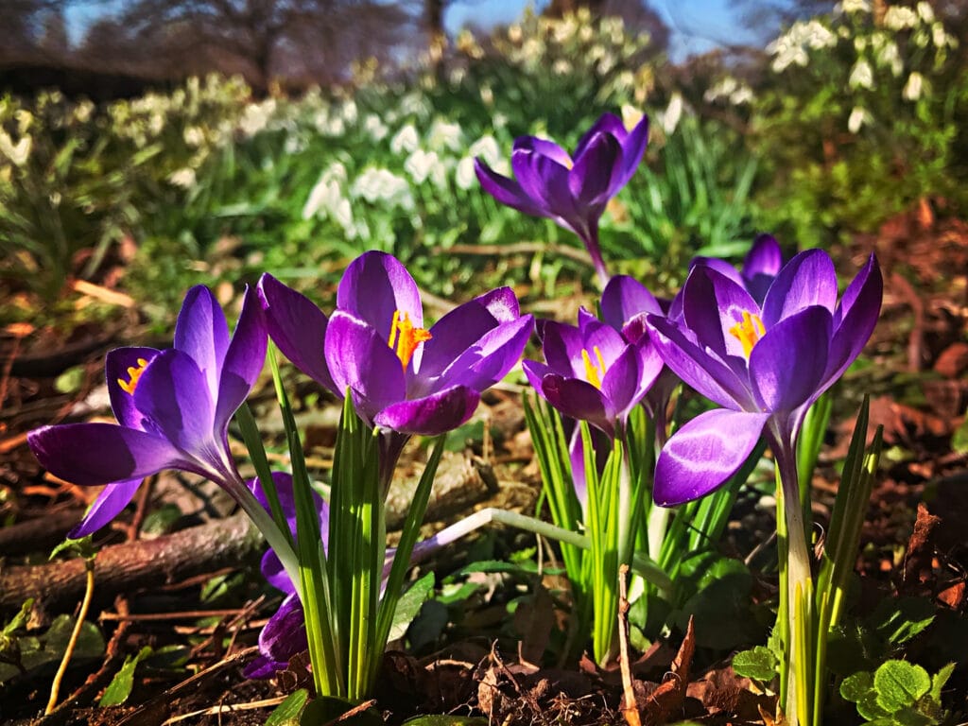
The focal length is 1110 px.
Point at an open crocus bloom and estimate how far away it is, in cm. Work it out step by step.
Location: (399, 345)
Endpoints: (267, 319), (511, 366)
Size in the image = √((511 - 267)² + (366 - 319)²) = 248 px
Actual size ≈ 5.8 cm
Depth = focal length · actual size / size in the image = 1110 · 5.8 / 248 = 26.0 cm
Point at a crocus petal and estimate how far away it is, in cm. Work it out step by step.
Location: (101, 452)
Endpoints: (31, 448), (180, 458)
Size in the image = √((180 - 31)² + (458 - 448)²) = 149 px
Actual size ≈ 3.2 cm
Depth = focal length · actual size / size in the image = 1110 · 3.2 / 149 = 23.8 cm
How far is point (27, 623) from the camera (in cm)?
35.6
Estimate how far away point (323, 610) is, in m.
0.265
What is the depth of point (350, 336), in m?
0.246
